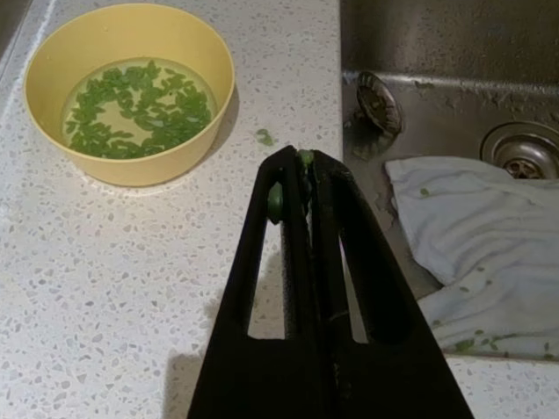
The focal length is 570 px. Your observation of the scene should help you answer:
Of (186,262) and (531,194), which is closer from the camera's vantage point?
(186,262)

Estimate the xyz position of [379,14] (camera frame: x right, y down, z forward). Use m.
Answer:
(0.093, -0.185, 0.533)

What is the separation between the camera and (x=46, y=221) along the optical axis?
328 millimetres

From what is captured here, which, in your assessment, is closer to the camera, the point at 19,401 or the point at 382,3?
the point at 19,401

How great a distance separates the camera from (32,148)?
35.2 cm

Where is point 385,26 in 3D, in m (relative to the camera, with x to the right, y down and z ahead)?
(0.101, -0.177, 0.544)

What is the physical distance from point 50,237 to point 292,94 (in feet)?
0.559

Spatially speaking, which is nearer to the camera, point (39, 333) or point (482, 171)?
point (39, 333)

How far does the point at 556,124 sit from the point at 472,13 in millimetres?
144

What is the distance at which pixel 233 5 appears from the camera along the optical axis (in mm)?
390

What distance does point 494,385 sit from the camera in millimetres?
297

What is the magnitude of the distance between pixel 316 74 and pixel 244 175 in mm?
84

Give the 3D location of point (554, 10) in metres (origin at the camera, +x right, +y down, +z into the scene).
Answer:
(0.248, -0.181, 0.517)

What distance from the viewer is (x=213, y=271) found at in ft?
1.024

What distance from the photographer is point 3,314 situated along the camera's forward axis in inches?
11.92

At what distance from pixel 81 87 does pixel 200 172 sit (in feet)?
0.318

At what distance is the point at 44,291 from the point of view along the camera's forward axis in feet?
1.014

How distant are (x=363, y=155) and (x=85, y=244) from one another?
1.008 feet

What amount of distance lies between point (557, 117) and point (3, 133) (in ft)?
1.667

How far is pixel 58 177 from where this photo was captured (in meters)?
0.342

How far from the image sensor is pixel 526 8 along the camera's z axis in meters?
0.517
